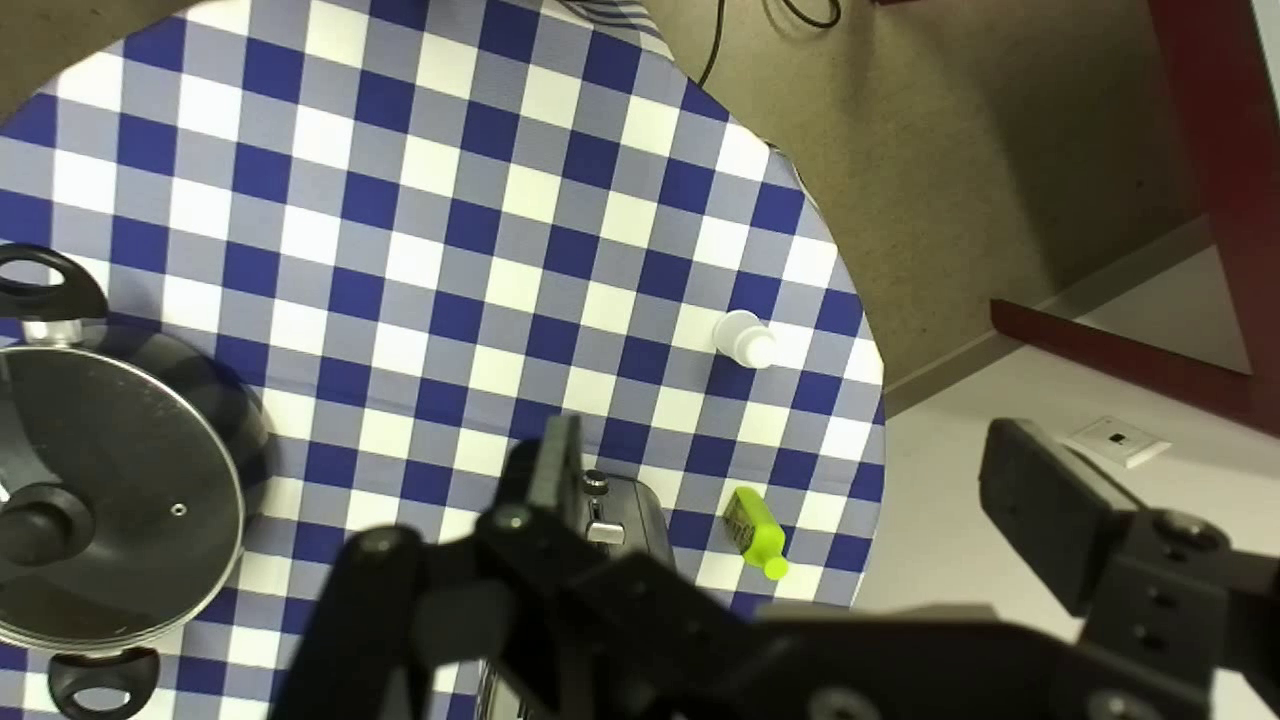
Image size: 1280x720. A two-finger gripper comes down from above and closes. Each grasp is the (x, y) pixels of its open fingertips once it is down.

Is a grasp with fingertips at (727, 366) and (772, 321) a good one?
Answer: Yes

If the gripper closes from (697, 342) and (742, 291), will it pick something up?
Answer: No

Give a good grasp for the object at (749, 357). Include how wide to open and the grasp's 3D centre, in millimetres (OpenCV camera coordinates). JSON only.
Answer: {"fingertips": [[723, 364], [768, 314]], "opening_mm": 58, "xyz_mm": [91, -19, 639]}

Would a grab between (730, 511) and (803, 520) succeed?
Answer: No

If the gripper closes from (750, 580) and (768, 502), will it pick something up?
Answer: Yes

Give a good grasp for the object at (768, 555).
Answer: [[726, 539], [800, 544]]

